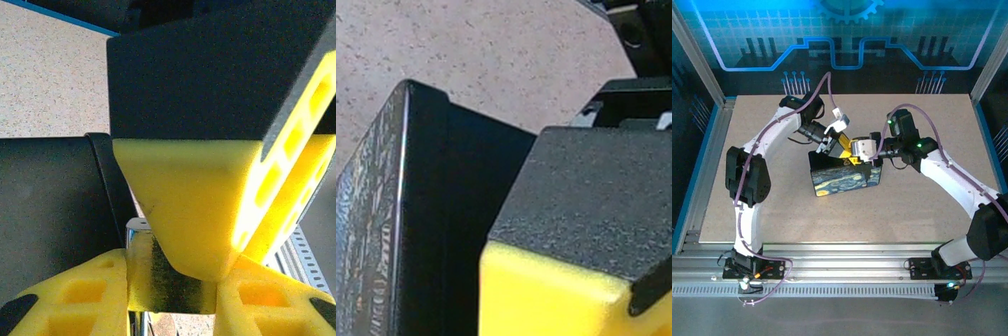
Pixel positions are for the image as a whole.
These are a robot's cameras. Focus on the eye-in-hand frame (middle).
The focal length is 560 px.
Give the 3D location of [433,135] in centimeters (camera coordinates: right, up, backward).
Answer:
(-2.3, 1.0, -19.0)

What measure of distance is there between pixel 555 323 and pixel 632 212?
21mm

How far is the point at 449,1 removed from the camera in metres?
0.516

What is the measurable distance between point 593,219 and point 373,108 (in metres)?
0.343

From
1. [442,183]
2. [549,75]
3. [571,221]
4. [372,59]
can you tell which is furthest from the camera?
[549,75]

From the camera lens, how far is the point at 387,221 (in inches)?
6.75

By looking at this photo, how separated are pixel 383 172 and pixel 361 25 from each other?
0.289 m

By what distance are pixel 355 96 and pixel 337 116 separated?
24mm

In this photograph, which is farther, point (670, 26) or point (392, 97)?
point (392, 97)

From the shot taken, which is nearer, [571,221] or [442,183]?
[571,221]

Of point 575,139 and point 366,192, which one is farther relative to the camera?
point 366,192

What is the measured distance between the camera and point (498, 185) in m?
0.194

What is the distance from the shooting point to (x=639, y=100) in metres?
0.122

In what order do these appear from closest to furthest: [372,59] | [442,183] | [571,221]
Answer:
1. [571,221]
2. [442,183]
3. [372,59]

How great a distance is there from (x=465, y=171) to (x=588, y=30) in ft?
1.503

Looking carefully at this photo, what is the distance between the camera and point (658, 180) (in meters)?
0.088

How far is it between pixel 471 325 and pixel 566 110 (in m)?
0.380

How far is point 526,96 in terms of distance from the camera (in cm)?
50.3

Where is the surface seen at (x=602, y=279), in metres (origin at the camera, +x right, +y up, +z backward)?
(0.014, -0.016, -0.078)

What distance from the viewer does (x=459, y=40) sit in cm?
49.7

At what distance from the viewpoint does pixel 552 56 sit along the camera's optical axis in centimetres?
55.3

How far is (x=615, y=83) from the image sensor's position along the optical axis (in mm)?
132

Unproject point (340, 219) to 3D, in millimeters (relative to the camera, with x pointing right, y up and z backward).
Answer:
(-63, -21, -223)
